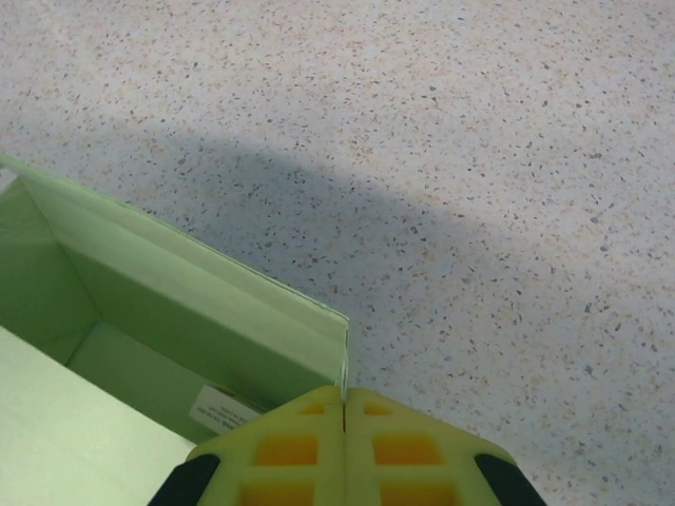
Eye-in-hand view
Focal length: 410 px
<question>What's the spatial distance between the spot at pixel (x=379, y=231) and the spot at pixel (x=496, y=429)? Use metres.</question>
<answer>0.117</answer>
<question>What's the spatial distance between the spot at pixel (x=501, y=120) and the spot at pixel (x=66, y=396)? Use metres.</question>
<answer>0.263</answer>
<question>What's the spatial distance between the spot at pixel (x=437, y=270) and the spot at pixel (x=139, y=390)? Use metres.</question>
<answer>0.162</answer>
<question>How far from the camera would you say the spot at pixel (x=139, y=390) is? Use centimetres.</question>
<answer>19.7</answer>
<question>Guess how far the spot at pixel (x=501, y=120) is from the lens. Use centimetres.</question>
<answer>26.0</answer>
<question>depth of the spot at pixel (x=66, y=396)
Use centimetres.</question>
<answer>11.0</answer>
